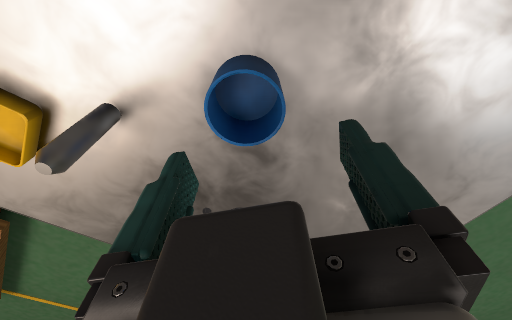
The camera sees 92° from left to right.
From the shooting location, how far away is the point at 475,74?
255mm

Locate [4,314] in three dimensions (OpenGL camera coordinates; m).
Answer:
(-2.386, -1.466, -2.351)

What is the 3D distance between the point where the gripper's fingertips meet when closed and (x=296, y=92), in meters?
0.133

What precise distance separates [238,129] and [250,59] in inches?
2.73

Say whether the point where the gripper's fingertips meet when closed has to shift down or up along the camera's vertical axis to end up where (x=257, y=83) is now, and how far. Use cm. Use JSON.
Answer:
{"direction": "up", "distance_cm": 7.6}

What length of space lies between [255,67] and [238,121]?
0.077 meters

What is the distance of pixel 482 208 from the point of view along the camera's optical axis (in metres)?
0.364

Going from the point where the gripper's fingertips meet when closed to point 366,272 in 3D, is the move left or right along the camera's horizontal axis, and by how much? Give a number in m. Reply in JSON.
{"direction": "right", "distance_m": 0.022}

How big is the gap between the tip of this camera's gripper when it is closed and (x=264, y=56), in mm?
131

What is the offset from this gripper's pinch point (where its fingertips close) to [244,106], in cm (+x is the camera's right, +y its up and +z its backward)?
(-1.7, 5.5, -11.1)

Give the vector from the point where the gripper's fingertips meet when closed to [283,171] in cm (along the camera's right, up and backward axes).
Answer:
(3.1, -1.8, -16.6)

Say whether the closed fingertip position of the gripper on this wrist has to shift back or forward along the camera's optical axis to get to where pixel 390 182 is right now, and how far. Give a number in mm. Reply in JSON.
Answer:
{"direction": "back", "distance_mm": 63}

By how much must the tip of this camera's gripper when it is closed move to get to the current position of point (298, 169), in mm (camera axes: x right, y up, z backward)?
(51, -16, -165)

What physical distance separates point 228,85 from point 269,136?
7.3 centimetres

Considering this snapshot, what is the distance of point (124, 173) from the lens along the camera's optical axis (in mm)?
326

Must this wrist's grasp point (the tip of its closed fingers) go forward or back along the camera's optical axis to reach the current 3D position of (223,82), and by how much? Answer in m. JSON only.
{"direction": "forward", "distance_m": 0.096}

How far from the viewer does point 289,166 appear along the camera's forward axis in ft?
1.050

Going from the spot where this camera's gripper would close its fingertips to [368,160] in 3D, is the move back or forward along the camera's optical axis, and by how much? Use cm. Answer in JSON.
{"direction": "back", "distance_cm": 4.8}

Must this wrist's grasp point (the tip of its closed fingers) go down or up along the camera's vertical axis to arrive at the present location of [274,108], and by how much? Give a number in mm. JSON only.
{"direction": "up", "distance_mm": 51}

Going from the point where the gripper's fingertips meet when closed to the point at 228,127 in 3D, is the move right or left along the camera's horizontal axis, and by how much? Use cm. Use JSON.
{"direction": "left", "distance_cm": 3.3}
